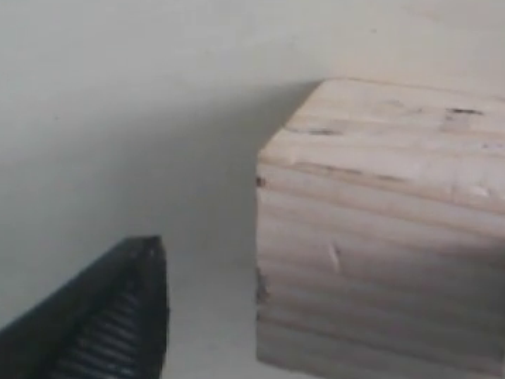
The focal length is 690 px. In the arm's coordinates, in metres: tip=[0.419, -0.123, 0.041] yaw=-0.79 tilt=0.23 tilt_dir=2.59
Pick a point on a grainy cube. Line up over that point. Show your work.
Grainy cube: pixel (390, 245)
Going straight down, the gripper lands at: (375, 248)
Error right in the picture ≈ 0.002 m
Error up in the picture ≈ 0.001 m
Picture right, in the arm's axes = (cos(yaw), sin(yaw)) = (cos(-0.79), sin(-0.79)) = (0.704, -0.710)
Picture up, in the arm's axes = (-sin(yaw), cos(yaw)) = (0.710, 0.704)
Move = error right · picture right + error up · picture up = 0.002 · (0.704, -0.710) + 0.001 · (0.710, 0.704) = (0.002, -0.001) m
New position = tip + move = (0.419, -0.123) + (0.002, -0.001) = (0.421, -0.124) m
Distance to move = √(0.002² + (-0.001)²) = 0.002 m
Lined up before the move (within 0.02 m)? 0.002 < 0.02, so yes
